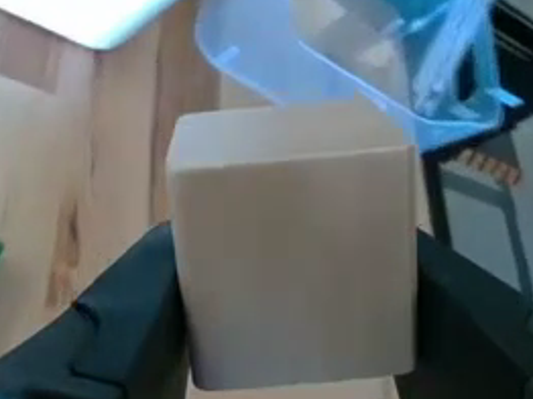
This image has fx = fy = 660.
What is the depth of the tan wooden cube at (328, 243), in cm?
8.2
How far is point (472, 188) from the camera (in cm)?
205.6
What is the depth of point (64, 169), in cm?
32.2
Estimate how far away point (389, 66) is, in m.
0.524
